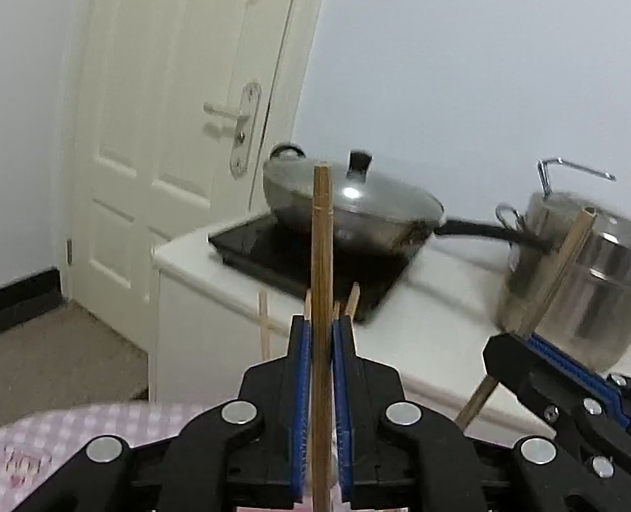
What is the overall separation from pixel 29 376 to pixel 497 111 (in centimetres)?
158.4

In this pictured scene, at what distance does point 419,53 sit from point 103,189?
3.711ft

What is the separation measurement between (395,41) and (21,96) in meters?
1.26

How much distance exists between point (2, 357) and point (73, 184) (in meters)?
0.71

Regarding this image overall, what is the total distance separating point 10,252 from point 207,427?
176.6 centimetres

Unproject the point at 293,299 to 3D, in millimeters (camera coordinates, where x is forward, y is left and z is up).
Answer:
(625, 31, -63)

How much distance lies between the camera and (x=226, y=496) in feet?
0.21

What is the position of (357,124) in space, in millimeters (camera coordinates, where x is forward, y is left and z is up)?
(954, -96, 297)

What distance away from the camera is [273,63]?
0.99 meters

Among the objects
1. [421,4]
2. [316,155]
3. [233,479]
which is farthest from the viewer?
[316,155]

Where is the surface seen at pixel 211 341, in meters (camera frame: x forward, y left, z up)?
(0.641, 0.157, -0.131)

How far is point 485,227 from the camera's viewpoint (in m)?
0.55

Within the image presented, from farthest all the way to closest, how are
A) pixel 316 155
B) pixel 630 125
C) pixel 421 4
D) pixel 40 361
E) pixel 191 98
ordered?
1. pixel 40 361
2. pixel 191 98
3. pixel 316 155
4. pixel 421 4
5. pixel 630 125

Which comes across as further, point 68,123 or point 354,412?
point 68,123

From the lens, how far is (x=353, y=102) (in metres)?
0.94

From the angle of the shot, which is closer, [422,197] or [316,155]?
[422,197]

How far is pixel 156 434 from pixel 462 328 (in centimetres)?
46.8

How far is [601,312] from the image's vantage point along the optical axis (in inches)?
20.25

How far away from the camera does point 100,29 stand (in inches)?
47.61

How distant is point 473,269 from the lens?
35.46 inches

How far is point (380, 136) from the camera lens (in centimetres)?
93.9

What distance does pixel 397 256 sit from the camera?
0.68 meters

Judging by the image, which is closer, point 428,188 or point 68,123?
point 428,188
